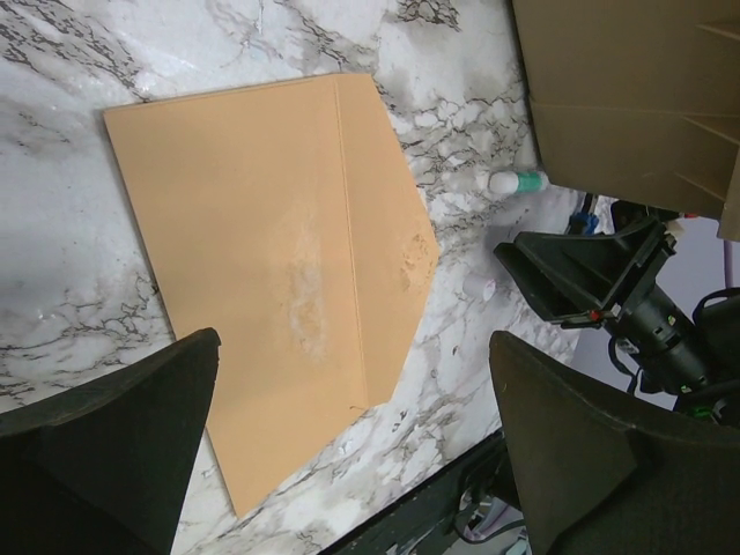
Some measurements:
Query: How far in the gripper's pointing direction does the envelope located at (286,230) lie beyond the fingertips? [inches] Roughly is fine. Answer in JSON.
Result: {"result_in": 3}
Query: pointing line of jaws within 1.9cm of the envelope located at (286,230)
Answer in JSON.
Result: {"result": false}
